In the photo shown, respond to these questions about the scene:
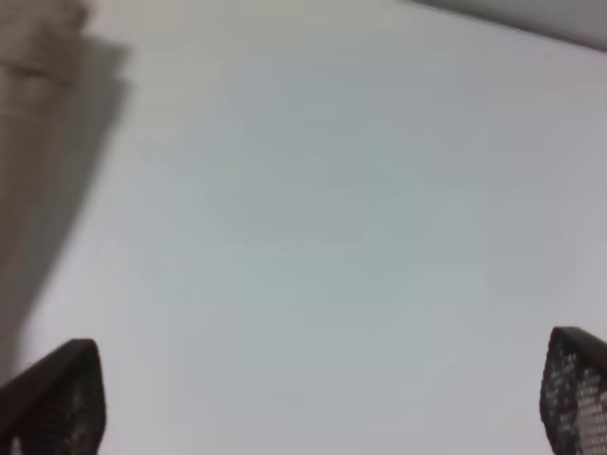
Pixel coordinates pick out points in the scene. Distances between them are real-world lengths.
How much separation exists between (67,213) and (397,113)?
0.693 feet

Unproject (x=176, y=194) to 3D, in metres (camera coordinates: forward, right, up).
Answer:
(0.335, -0.075, 0.019)

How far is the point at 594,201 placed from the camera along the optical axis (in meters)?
0.39

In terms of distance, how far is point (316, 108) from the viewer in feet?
1.21

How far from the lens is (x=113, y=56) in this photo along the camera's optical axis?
1.133 ft

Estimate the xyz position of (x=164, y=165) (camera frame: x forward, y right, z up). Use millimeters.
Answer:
(338, -82, 36)

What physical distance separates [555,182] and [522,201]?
29 mm

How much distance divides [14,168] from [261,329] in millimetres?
150

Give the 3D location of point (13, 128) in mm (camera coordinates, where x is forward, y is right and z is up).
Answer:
(272, -136, 46)

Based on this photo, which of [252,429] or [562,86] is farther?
[562,86]

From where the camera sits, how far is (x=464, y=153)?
15.02 inches

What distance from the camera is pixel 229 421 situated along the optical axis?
0.31m

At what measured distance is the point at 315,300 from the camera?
338 millimetres

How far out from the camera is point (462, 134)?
38.5cm

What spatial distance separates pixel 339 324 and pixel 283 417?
0.06m

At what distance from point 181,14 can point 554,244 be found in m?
0.28

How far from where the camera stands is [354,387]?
0.33m

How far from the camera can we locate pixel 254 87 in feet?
1.19

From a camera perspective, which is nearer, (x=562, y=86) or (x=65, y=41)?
(x=65, y=41)

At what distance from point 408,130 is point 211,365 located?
0.19 m
